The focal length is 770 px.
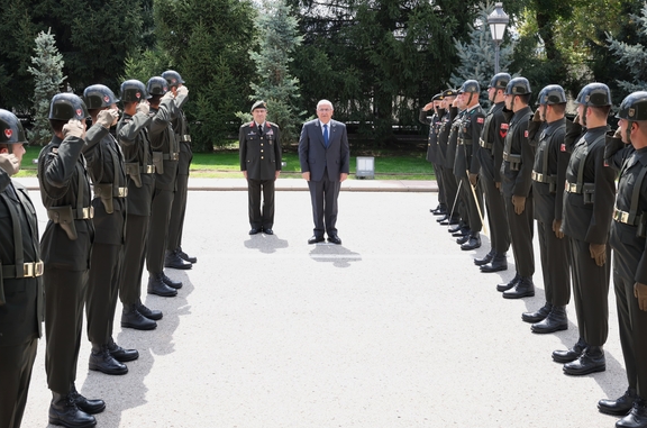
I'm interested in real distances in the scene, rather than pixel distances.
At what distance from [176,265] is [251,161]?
3.38 m

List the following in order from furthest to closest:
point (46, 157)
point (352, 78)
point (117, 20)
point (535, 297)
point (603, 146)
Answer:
point (117, 20)
point (352, 78)
point (535, 297)
point (603, 146)
point (46, 157)

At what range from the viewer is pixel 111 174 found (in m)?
6.53

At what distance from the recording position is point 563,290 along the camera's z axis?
7760 millimetres

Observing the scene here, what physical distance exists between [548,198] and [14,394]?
208 inches

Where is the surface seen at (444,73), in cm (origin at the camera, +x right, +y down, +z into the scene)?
(432, -502, 2744)

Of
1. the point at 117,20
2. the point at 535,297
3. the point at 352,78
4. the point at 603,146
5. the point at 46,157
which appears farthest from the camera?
the point at 117,20

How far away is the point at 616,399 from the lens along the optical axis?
19.5ft

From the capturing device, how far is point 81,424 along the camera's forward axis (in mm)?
5447

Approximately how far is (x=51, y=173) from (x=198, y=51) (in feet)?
79.4

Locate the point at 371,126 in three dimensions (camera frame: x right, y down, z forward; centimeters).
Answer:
(186, -342, 2998)

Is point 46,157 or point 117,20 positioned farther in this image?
point 117,20

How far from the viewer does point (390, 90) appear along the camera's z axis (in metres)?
27.4

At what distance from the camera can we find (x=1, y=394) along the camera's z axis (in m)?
4.34

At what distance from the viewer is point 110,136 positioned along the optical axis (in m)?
6.66

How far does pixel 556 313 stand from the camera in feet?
25.7

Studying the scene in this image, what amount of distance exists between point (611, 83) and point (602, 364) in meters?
22.3

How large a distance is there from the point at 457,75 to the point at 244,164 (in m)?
15.0

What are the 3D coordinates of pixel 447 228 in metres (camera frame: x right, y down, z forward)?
(2.23, 0.26, 13.80)

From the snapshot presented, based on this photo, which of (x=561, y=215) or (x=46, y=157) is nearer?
(x=46, y=157)

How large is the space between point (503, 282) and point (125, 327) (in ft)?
15.6

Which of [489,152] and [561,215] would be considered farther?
[489,152]

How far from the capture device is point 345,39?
28778mm
